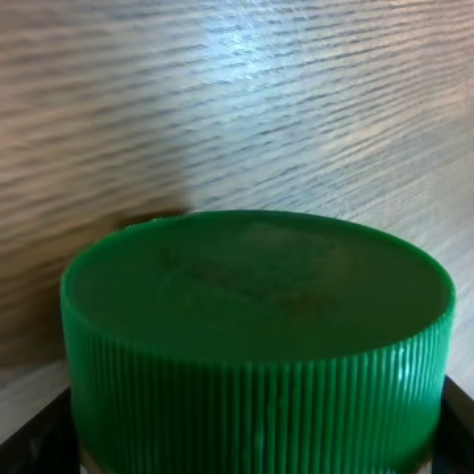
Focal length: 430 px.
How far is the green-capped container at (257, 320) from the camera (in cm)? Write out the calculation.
Actual size ≈ 5.5 cm
Edge pixels: (66, 342), (448, 340)
Size in pixels = √((448 - 66)² + (342 - 340)²) = 382 px
Distance from the camera = focal length · actual size / size in pixels = 430 · 5.5 / 382 = 6.2 cm
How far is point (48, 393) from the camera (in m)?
0.102
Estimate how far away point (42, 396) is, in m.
0.102
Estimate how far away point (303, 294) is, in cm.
6.5
